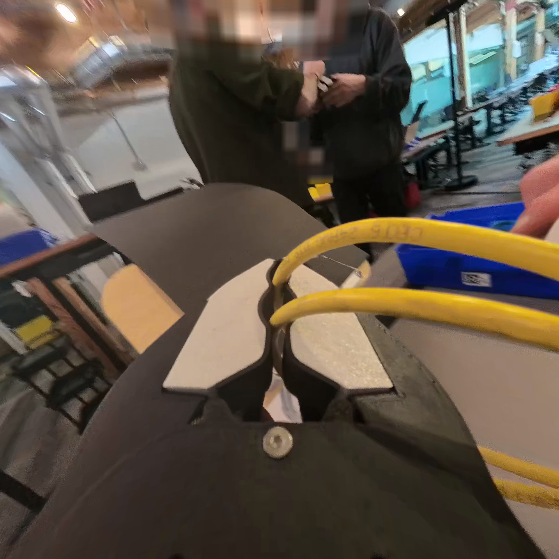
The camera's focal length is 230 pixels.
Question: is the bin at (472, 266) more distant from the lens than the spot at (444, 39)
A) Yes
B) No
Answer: B

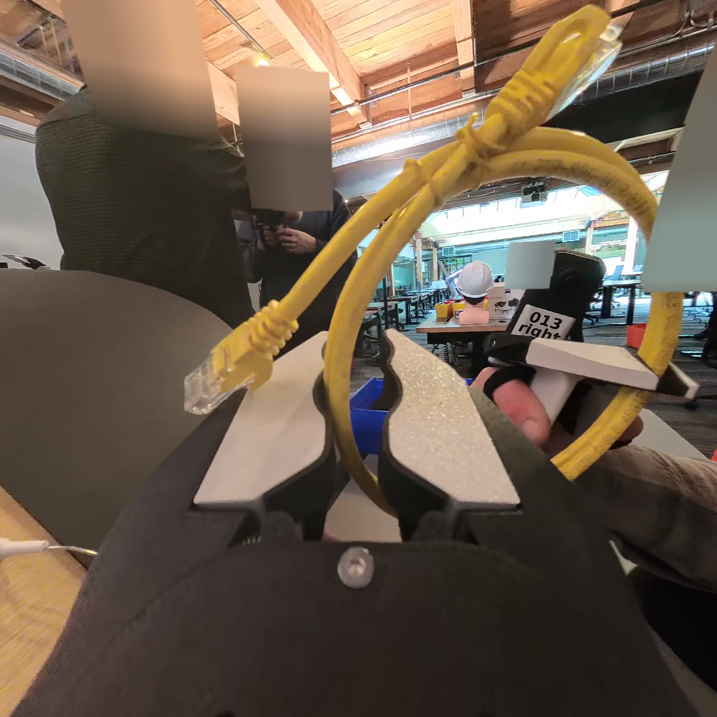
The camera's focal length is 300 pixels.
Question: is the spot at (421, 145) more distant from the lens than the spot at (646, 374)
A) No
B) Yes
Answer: B

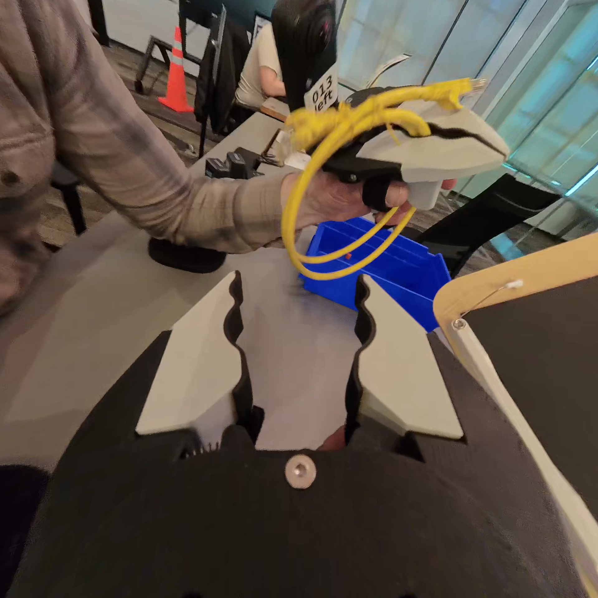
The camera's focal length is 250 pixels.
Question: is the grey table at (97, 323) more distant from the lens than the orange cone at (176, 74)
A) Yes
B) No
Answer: B

